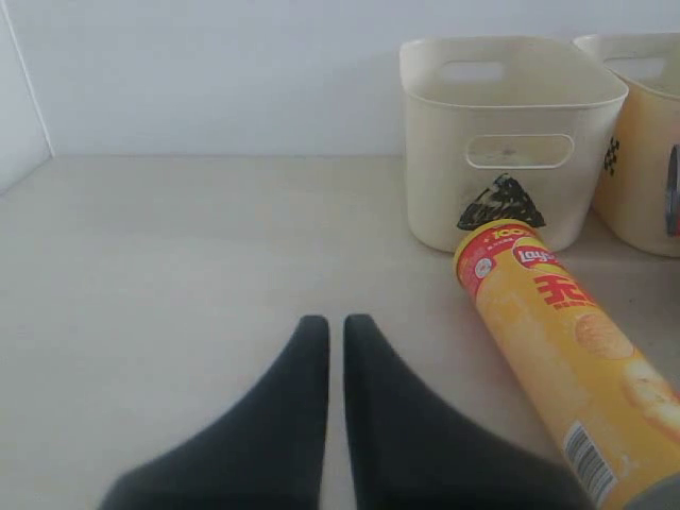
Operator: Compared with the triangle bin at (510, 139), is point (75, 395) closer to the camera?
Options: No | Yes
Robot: Yes
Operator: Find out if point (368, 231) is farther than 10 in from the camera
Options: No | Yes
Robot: Yes
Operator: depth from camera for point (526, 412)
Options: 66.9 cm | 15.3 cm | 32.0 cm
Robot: 32.0 cm
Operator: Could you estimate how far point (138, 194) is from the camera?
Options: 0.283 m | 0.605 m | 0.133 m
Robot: 0.605 m
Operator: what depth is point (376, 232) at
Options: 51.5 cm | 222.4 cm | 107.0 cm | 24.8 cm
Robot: 51.5 cm
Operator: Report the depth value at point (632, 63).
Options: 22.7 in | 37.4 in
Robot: 22.7 in
